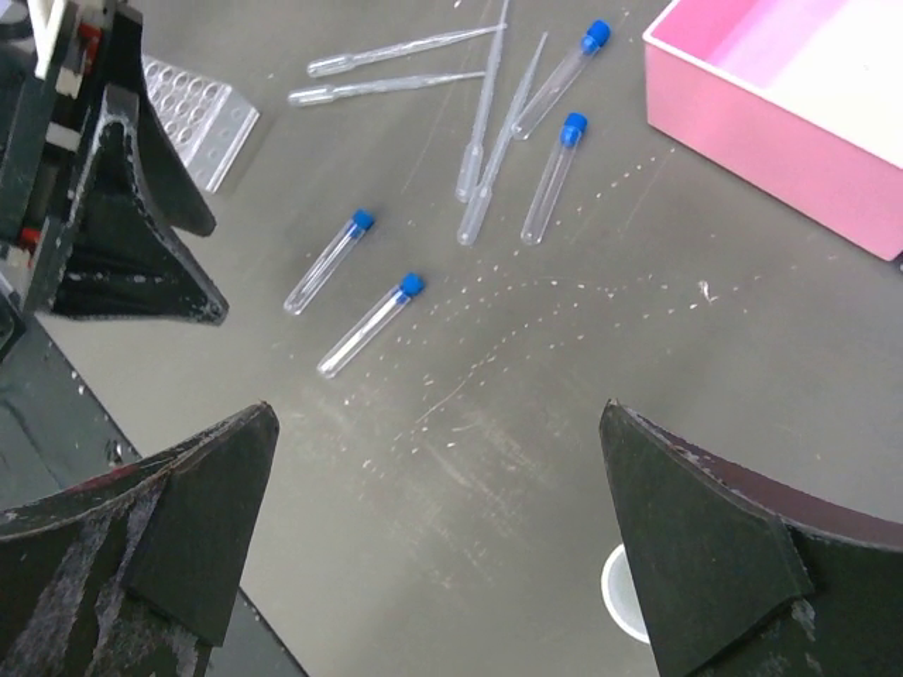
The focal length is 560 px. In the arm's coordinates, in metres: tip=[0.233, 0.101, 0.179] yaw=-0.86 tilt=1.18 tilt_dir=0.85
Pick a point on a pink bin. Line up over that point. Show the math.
Pink bin: pixel (785, 81)
Spot straight below the gripper: (539, 462)
Gap right in the picture ≈ 0.148 m
Gap up in the picture ≈ 0.203 m
Picture right, in the arm's axes = (cos(yaw), sin(yaw)) = (cos(-0.86), sin(-0.86)) = (0.652, -0.758)
Picture up, in the arm's axes = (-sin(yaw), cos(yaw)) = (0.758, 0.652)
Move = gap right · picture right + gap up · picture up = 0.148 · (0.652, -0.758) + 0.203 · (0.758, 0.652) = (0.250, 0.020) m
Goal = tip + move = (0.233, 0.101) + (0.250, 0.020) = (0.483, 0.121) m
Distance to move = √(0.250² + 0.020²) = 0.251 m
Lined up before moving (within 0.02 m)? 0.251 ≥ 0.02, so no
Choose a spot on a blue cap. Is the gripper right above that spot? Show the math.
Blue cap: pixel (574, 126)
Spot straight below the gripper: (539, 462)
Gap right in the picture ≈ 0.034 m
Gap up in the picture ≈ 0.197 m
Picture right, in the arm's axes = (cos(yaw), sin(yaw)) = (cos(-0.86), sin(-0.86)) = (0.652, -0.758)
Picture up, in the arm's axes = (-sin(yaw), cos(yaw)) = (0.758, 0.652)
Move = gap right · picture right + gap up · picture up = 0.034 · (0.652, -0.758) + 0.197 · (0.758, 0.652) = (0.171, 0.103) m
Goal = tip + move = (0.233, 0.101) + (0.171, 0.103) = (0.404, 0.204) m
Distance to move = √(0.171² + 0.103²) = 0.200 m
Lined up (within 0.02 m)? 0.200 ≥ 0.02, so no
